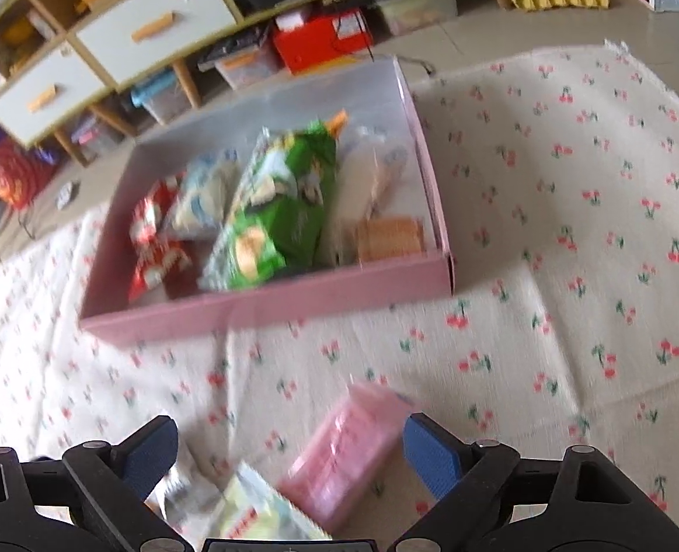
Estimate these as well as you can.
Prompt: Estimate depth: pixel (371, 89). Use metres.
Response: 0.336 m

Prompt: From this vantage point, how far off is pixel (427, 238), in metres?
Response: 0.268 m

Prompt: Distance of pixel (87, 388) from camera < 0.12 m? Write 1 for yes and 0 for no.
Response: 0

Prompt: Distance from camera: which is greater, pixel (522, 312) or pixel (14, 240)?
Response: pixel (14, 240)

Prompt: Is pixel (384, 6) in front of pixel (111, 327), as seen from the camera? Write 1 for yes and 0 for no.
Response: 0

